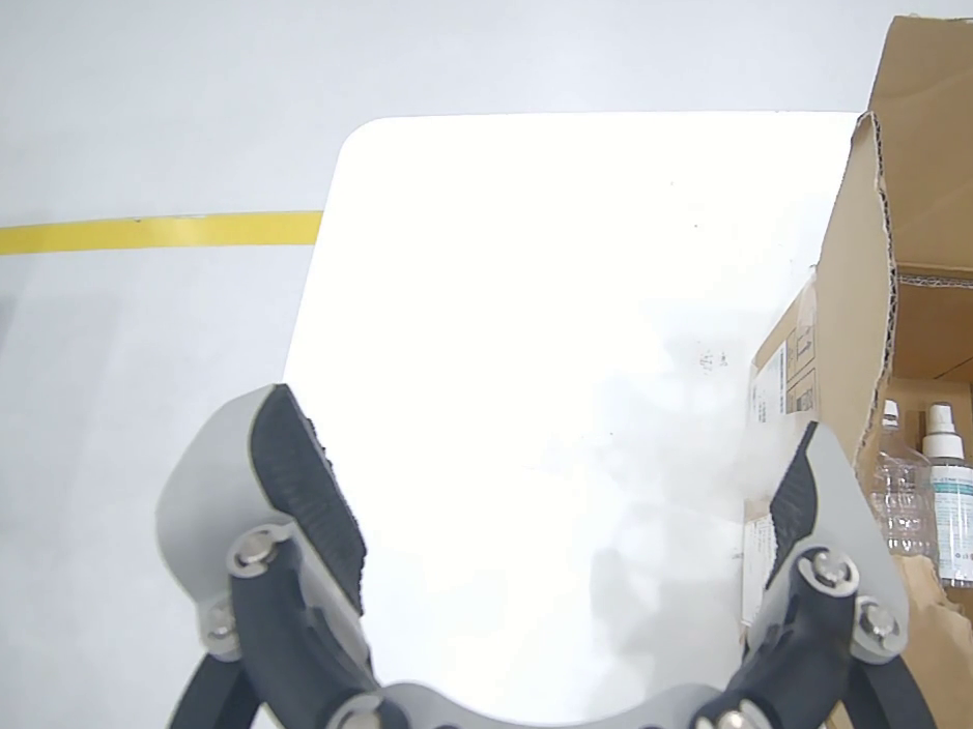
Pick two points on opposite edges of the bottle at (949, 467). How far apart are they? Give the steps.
Actual size: about 14.0 cm
Endpoints: (942, 403), (964, 586)
Size in pixels = sqrt((964 - 942)^2 + (586 - 403)^2) = 184 px
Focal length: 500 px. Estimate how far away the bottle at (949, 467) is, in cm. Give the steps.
Depth = focal length * actual size / size in pixels = 500 * 14.0 / 184 = 38.0 cm
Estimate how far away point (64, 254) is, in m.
1.334
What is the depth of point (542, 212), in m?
0.502
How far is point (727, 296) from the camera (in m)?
0.458
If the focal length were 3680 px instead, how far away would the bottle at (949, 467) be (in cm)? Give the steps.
Depth = focal length * actual size / size in pixels = 3680 * 14.0 / 184 = 280.0 cm
